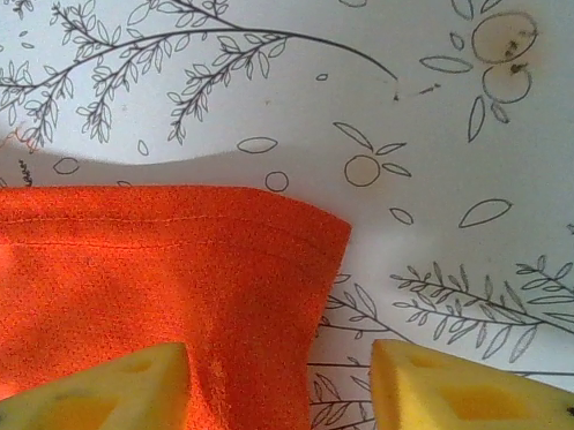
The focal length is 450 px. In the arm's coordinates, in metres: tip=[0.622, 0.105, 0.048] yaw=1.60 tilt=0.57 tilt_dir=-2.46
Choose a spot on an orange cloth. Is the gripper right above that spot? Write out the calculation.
Orange cloth: pixel (34, 284)
Where the gripper would land: (304, 338)
Error right in the image: about -0.079 m
Error up in the image: about 0.010 m
Image right, in the arm's axes = (cos(yaw), sin(yaw)) = (cos(1.60), sin(1.60)) = (-0.029, 1.000)
Image up, in the arm's axes = (-sin(yaw), cos(yaw)) = (-1.000, -0.029)
Move = error right * image right + error up * image up = -0.079 * (-0.029, 1.000) + 0.010 * (-1.000, -0.029) = (-0.008, -0.079) m
New position = tip + move = (0.622, 0.105) + (-0.008, -0.079) = (0.614, 0.026) m
Length of the move = sqrt((-0.008)^2 + (-0.079)^2) = 0.079 m
Lined up (within 0.02 m)? 0.079 >= 0.02, so no
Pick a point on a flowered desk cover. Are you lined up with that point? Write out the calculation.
Flowered desk cover: pixel (424, 76)
Where the gripper would land: (304, 338)
Error right in the image: about 0.029 m
Error up in the image: about 0.062 m
Image right, in the arm's axes = (cos(yaw), sin(yaw)) = (cos(1.60), sin(1.60)) = (-0.029, 1.000)
Image up, in the arm's axes = (-sin(yaw), cos(yaw)) = (-1.000, -0.029)
Move = error right * image right + error up * image up = 0.029 * (-0.029, 1.000) + 0.062 * (-1.000, -0.029) = (-0.063, 0.027) m
New position = tip + move = (0.622, 0.105) + (-0.063, 0.027) = (0.559, 0.132) m
Length of the move = sqrt((-0.063)^2 + 0.027^2) = 0.069 m
Lined up (within 0.02 m)? 0.069 >= 0.02, so no
